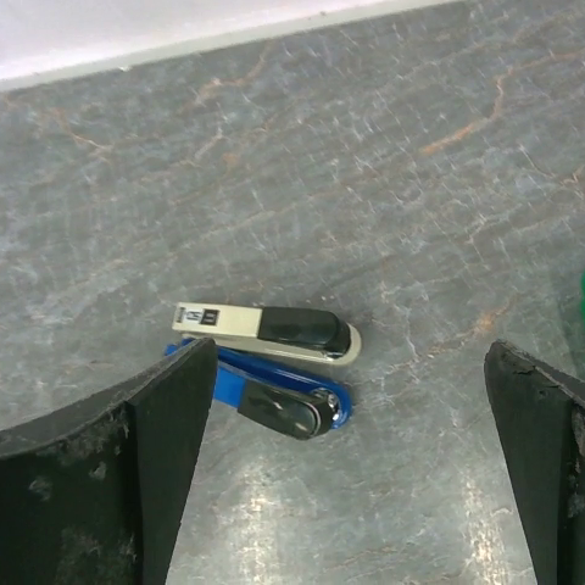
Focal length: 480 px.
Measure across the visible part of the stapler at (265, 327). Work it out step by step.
Real span ~ 15.1 cm
Edge pixels: (176, 314), (360, 342)
Apparent span = sqrt((360 - 176)**2 + (342 - 314)**2) = 186 px
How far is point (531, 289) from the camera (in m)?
0.392
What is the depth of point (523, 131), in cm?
43.2
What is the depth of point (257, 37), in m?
0.500
